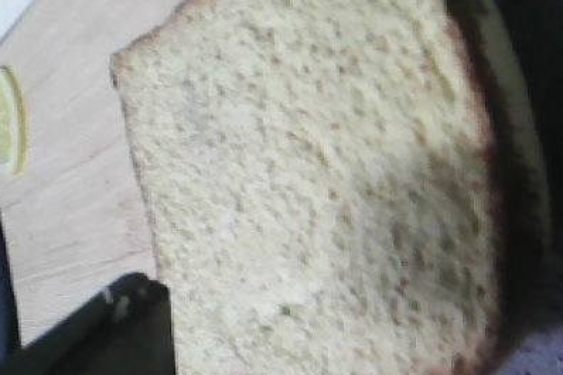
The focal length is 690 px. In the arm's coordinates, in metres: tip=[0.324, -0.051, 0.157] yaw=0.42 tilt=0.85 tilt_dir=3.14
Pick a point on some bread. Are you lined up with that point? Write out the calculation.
Bread: at (334, 143)
Spot straight below the gripper: (475, 294)
Gap right in the image ≈ -0.037 m
Gap up in the image ≈ 0.027 m
Image right, in the arm's axes = (cos(yaw), sin(yaw)) = (cos(0.42), sin(0.42)) = (0.913, 0.408)
Image up, in the arm's axes = (-sin(yaw), cos(yaw)) = (-0.408, 0.913)
Move = gap right × image right + gap up × image up = -0.037 × (0.913, 0.408) + 0.027 × (-0.408, 0.913) = (-0.045, 0.010) m
New position = tip + move = (0.324, -0.051) + (-0.045, 0.010) = (0.279, -0.041) m
Length of the move = √((-0.045)² + 0.010²) = 0.046 m
Lined up (within 0.02 m)? 0.046 ≥ 0.02, so no
